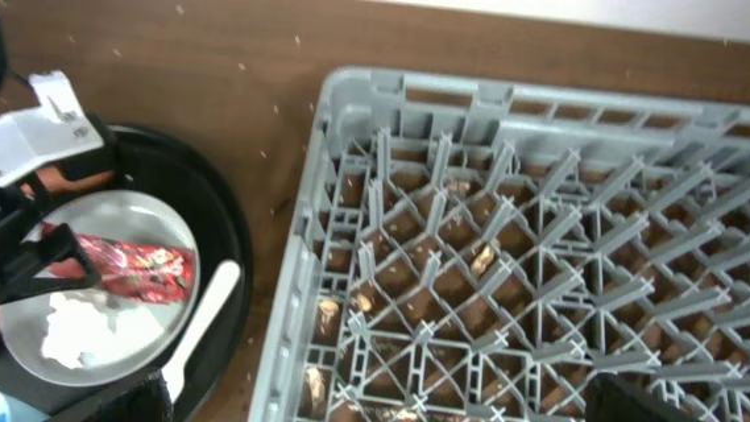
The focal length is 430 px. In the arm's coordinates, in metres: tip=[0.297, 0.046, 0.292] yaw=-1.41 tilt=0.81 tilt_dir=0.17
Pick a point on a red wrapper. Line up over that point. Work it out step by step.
Red wrapper: pixel (145, 271)
Where the gripper would land: (378, 405)
Error right in the image ~ -0.221 m
Error up in the image ~ 0.118 m
Image right, in the arm's axes = (cos(yaw), sin(yaw)) = (cos(-1.41), sin(-1.41)) = (0.160, -0.987)
Image up, in the arm's axes = (-sin(yaw), cos(yaw)) = (0.987, 0.160)
Move = error right * image right + error up * image up = -0.221 * (0.160, -0.987) + 0.118 * (0.987, 0.160) = (0.081, 0.237) m
New position = tip + move = (0.297, 0.046) + (0.081, 0.237) = (0.378, 0.283) m
Distance to move = sqrt(0.081**2 + 0.237**2) = 0.250 m
Lined up before moving (within 0.02 m)? 0.250 >= 0.02, so no
